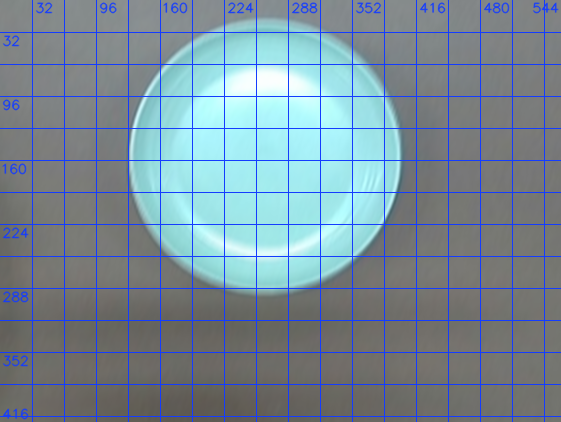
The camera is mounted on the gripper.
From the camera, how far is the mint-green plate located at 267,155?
0.569 m
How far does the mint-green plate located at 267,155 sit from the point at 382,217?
0.097 m
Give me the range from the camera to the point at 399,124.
0.573 m
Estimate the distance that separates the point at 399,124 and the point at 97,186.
0.235 m
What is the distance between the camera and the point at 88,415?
0.588 m
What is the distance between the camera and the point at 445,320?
0.589 m
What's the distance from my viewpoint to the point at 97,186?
0.571 m
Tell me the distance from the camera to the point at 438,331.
0.589 m
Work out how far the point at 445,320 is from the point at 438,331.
0.011 m
